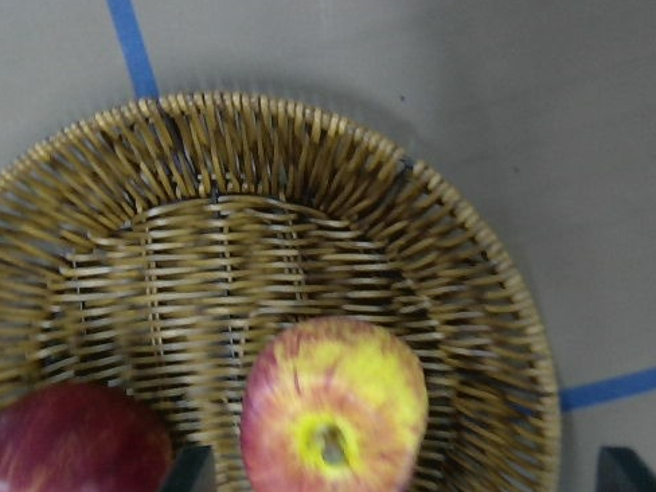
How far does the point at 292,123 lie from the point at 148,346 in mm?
122

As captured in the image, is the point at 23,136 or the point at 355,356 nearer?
the point at 355,356

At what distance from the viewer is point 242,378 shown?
0.925ft

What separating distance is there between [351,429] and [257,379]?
40 mm

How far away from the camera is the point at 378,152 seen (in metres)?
0.230

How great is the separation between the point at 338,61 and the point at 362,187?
0.058 meters

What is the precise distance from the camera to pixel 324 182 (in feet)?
0.828

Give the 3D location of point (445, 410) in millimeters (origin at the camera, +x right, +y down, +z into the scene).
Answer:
(52, 73, 275)

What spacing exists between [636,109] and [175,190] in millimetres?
196

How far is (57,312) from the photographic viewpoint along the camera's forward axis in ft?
0.915

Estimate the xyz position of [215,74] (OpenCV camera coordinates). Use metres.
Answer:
(-0.048, -0.073, 0.271)

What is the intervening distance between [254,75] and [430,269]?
0.111 meters

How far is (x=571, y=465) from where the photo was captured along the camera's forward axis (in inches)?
11.18

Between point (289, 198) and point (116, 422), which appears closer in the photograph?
point (116, 422)

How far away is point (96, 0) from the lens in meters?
0.269

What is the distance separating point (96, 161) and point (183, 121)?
4.0 centimetres

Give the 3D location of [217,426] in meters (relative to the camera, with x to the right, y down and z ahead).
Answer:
(-0.050, 0.082, 0.284)

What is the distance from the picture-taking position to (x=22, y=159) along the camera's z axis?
0.240 metres

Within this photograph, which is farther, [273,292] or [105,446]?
[273,292]

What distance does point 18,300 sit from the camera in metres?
0.270

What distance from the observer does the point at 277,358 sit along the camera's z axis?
0.745ft
